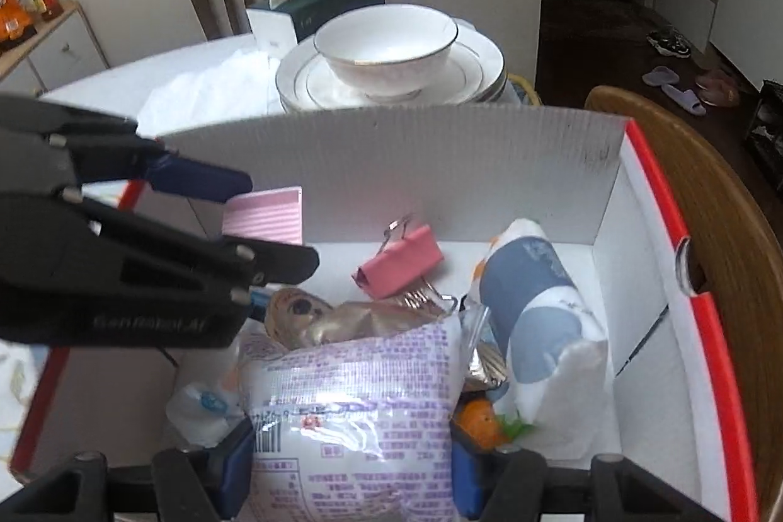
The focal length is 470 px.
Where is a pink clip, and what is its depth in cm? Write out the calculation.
Position in the image: (401, 261)
Edge pixels: (382, 244), (415, 280)
Size in pixels = √((415 - 382)² + (280 - 244)²) = 49 px
Actual size ≈ 3.0 cm
Distance from the camera = focal length · actual size / size in pixels = 470 · 3.0 / 49 = 28.8 cm
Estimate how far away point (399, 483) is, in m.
0.112
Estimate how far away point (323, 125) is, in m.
0.245
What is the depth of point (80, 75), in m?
1.057
